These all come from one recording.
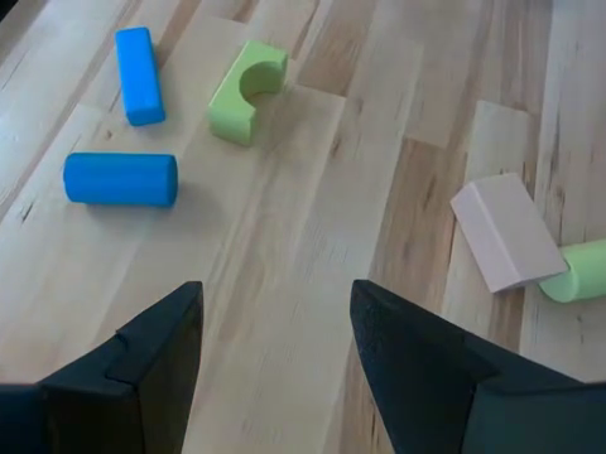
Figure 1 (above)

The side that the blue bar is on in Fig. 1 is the left.
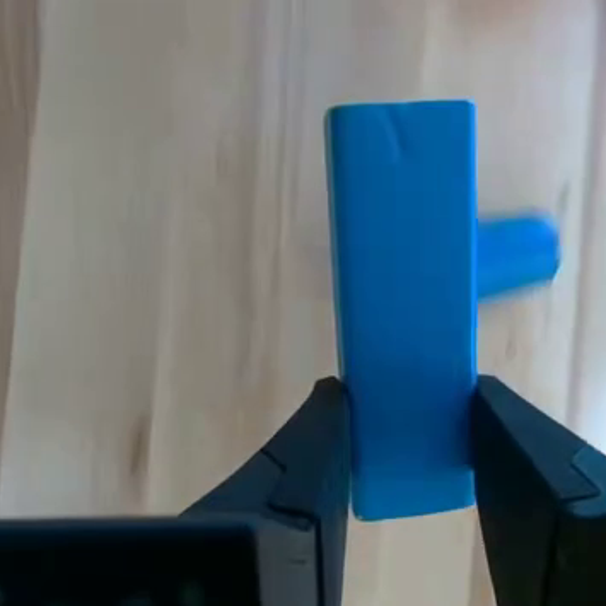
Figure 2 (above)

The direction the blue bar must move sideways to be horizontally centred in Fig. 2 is left.
